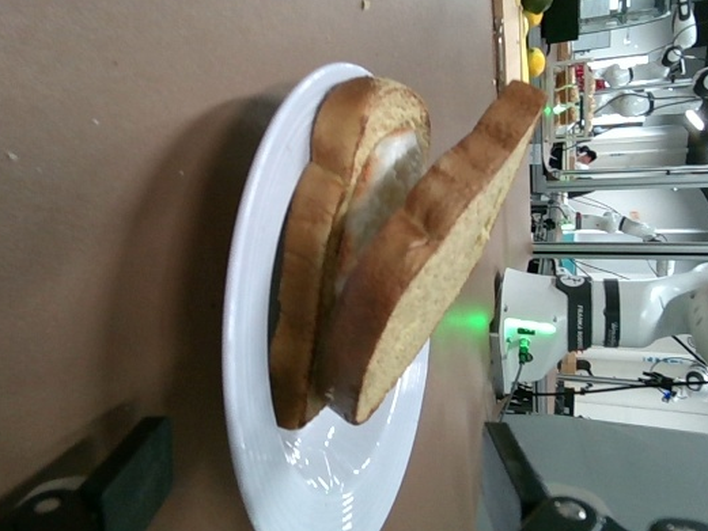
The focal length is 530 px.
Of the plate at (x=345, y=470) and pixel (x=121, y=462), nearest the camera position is pixel (x=121, y=462).
